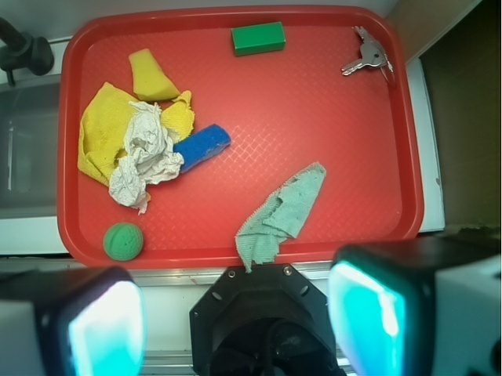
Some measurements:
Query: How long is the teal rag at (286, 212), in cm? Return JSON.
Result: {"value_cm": 14.1}
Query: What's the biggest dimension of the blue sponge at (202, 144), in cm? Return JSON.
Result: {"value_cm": 5.7}
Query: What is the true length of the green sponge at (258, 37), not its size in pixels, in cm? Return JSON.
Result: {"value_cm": 6.5}
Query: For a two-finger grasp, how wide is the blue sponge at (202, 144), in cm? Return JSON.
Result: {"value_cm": 3.2}
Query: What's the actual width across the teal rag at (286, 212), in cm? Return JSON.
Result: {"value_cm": 5.2}
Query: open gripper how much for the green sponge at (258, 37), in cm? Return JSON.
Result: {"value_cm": 3.5}
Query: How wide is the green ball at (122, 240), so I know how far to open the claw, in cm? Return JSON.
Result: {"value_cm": 4.1}
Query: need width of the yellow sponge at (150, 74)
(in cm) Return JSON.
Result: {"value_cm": 4.1}
